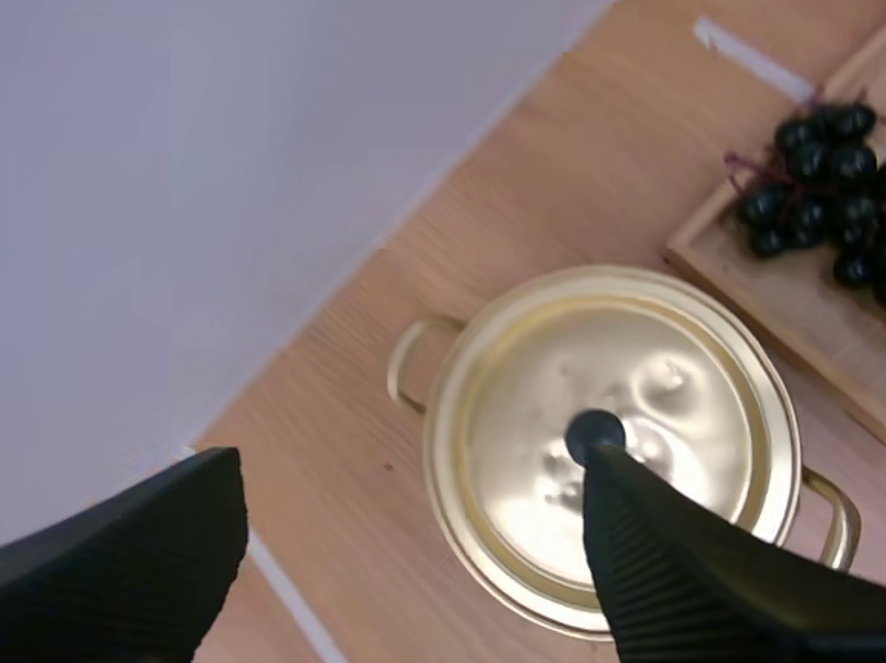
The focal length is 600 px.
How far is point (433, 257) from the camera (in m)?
0.40
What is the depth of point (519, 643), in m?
0.34
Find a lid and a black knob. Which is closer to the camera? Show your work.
Lid: at (630, 344), depth ≈ 28.8 cm
Black knob: at (596, 428), depth ≈ 25.5 cm
Depths: 25.5 < 28.8
Closer: black knob
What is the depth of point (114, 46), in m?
0.20
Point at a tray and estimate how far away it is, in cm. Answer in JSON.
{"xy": [831, 330], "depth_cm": 32.0}
